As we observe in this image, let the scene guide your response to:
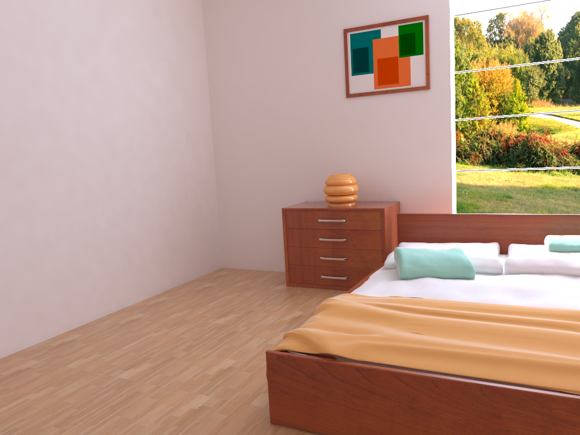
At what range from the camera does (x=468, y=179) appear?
5552 millimetres

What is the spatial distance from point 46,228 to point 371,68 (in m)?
2.53

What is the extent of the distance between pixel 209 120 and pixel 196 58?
55 centimetres

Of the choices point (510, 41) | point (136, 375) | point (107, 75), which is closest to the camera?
point (136, 375)

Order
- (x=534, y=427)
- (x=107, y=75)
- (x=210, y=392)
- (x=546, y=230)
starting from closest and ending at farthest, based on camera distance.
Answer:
(x=534, y=427) → (x=210, y=392) → (x=546, y=230) → (x=107, y=75)

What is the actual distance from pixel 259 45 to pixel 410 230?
200cm

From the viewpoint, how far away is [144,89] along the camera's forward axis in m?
3.78

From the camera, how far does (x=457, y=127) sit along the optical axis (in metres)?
5.50

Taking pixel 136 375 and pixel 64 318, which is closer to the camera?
pixel 136 375

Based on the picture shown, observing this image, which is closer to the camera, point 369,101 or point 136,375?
point 136,375

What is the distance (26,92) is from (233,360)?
195 centimetres

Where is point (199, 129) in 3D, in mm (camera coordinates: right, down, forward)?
(-789, -764, 4388)

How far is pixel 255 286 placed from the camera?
399cm

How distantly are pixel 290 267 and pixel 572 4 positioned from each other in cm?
385

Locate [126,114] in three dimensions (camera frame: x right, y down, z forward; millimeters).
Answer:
(-1181, -740, 3618)

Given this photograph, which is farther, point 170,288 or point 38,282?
point 170,288

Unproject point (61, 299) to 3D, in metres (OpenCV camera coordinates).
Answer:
(-1.43, 0.52, 3.15)

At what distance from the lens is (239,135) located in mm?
4427

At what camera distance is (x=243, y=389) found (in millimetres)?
2265

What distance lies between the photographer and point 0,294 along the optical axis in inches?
110

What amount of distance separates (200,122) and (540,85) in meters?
3.48

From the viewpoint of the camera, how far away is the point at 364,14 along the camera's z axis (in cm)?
379

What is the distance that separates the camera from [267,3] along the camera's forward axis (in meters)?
4.12
